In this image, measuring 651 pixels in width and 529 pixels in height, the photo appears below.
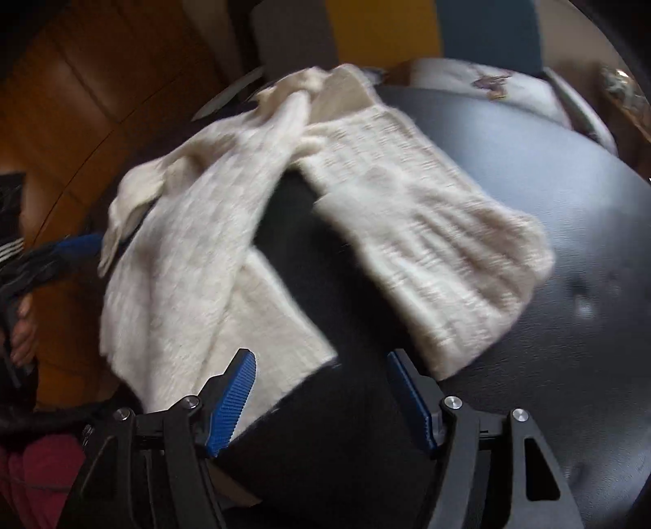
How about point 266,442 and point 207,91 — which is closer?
point 266,442

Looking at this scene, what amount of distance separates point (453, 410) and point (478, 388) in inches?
2.62

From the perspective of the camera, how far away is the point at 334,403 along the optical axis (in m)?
0.13

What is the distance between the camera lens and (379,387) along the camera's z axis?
0.12 metres

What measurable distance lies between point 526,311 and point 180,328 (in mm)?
211

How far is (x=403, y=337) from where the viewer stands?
134 millimetres

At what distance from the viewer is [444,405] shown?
0.06m

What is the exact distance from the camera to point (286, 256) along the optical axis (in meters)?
0.18

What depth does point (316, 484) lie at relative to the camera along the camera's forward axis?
10.5 cm

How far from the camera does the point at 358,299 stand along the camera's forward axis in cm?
15.2

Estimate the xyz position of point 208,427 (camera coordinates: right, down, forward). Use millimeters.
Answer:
(-35, 45, 62)

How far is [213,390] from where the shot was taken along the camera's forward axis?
0.08m

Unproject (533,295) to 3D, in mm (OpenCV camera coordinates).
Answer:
(135, 8, 115)

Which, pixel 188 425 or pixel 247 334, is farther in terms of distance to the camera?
pixel 247 334

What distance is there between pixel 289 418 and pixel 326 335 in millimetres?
55

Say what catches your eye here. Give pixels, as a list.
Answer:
- sweater [427, 219]

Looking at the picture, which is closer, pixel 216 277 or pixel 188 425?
pixel 188 425

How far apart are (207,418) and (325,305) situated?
0.10m
